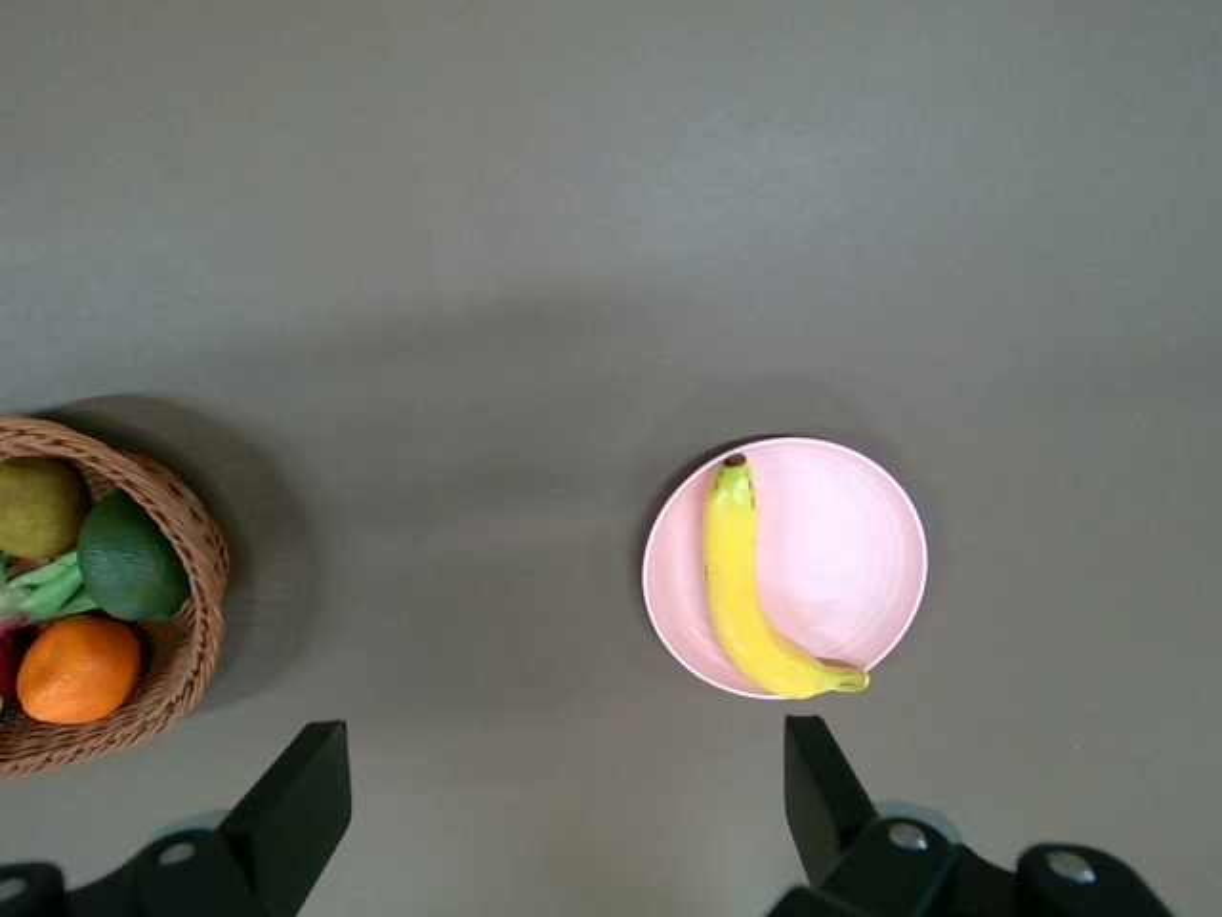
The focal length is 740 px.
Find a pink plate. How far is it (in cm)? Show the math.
Position in the image: (842, 562)
Edges: (647, 608), (920, 520)
Span in pixels = √((920 − 647)² + (608 − 520)²) = 287 px
True span ≈ 20.0 cm
Depth = focal length × true span / span in pixels = 740 × 20.0 / 287 = 51.6 cm
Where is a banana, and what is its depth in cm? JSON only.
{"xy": [757, 648], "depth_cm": 51.9}
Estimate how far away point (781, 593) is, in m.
0.54
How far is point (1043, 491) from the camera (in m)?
0.52
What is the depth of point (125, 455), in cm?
50.5
